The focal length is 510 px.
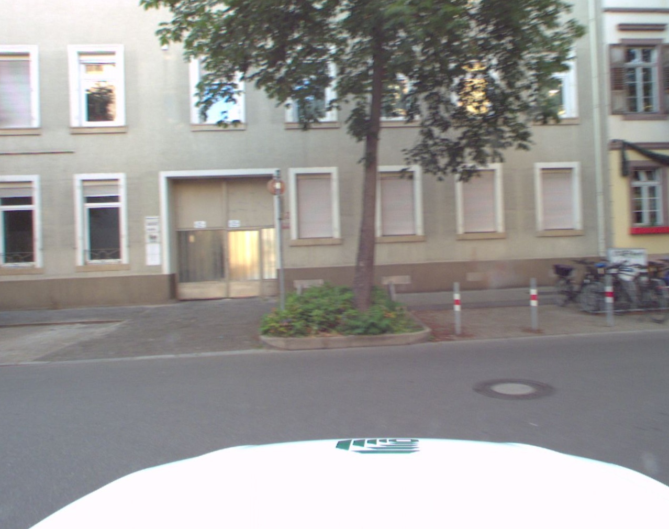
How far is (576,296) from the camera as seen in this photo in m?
11.5

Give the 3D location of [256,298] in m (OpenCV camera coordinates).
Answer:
(-2.29, 1.01, 15.64)

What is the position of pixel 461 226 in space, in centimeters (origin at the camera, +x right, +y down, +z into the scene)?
(395, -115, 1527)

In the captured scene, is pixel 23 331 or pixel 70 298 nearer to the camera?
pixel 23 331

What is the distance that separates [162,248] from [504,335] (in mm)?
10359

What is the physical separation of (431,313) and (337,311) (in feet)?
10.7

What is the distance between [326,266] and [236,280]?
285 cm

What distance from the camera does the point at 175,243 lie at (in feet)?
51.9

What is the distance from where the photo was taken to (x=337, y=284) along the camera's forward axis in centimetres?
1274

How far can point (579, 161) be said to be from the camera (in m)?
15.3

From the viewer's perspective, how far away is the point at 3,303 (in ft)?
49.7

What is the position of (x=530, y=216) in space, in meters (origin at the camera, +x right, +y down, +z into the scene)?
(6.09, -1.47, 15.29)

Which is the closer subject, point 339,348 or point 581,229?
point 339,348

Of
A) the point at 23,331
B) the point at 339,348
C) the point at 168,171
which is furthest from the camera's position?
the point at 168,171

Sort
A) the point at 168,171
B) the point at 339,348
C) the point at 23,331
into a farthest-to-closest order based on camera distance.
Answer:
the point at 168,171 > the point at 23,331 > the point at 339,348

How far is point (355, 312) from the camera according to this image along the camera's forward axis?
8950mm

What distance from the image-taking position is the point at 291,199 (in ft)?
49.8

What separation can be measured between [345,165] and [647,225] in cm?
971

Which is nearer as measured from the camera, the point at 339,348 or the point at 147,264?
the point at 339,348

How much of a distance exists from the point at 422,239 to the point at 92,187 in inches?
386

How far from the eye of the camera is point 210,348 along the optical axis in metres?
9.00

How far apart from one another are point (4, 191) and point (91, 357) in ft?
30.1

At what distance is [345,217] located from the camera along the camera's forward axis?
15.2 m
